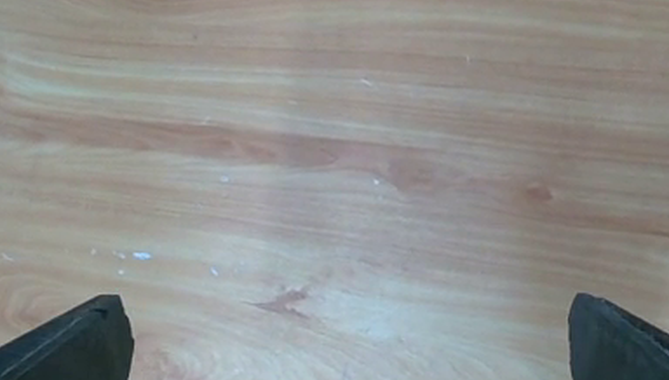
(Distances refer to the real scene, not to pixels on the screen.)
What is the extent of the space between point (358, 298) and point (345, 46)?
10.3cm

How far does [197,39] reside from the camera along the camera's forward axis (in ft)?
1.10

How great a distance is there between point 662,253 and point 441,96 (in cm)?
10.0

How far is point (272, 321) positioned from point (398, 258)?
0.06 meters

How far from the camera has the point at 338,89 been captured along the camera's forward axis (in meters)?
0.31

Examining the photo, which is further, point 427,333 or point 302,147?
point 302,147

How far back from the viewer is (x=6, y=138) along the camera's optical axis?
1.221ft

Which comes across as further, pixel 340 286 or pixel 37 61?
pixel 37 61

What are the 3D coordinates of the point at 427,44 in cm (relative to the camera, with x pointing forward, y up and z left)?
(29.6, 5.7, -3.7)

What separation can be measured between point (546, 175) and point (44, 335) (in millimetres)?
202

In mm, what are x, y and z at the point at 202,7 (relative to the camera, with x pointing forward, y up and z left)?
(335, 80, 58)

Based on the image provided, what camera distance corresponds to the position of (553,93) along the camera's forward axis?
27.8cm

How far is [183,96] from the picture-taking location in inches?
13.23

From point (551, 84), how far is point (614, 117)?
0.03m

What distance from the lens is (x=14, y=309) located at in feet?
1.20

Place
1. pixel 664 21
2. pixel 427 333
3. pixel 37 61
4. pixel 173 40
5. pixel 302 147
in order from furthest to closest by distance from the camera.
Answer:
pixel 37 61
pixel 173 40
pixel 302 147
pixel 427 333
pixel 664 21

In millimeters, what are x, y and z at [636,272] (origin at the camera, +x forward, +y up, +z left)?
(263, -30, -108)

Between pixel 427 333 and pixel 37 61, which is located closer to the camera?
pixel 427 333

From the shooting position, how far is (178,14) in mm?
340

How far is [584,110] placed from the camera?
273 millimetres

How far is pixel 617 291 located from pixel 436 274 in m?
0.07

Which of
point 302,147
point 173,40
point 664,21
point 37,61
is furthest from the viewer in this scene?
point 37,61

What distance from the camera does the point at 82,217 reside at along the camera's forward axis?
35.2cm
